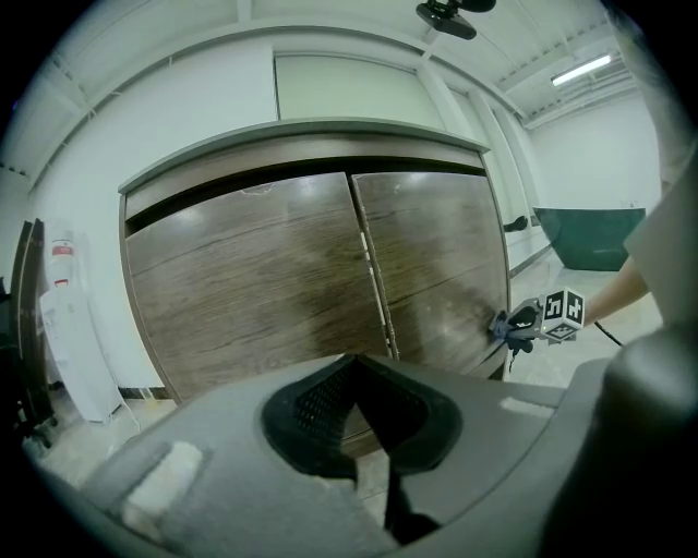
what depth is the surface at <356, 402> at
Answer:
From where the picture was taken, the surface at <356, 402> is about 97 mm away.
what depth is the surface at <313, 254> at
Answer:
From where the picture was taken, the surface at <313, 254> is about 213 mm away.
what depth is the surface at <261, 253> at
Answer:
From where the picture was taken, the surface at <261, 253> is about 194 mm away.
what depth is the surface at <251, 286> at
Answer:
From where the picture was taken, the surface at <251, 286> is about 193 mm away.
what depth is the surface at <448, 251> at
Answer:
From where the picture was taken, the surface at <448, 251> is about 274 mm away.
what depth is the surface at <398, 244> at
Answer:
From where the picture was taken, the surface at <398, 244> is about 245 mm away.
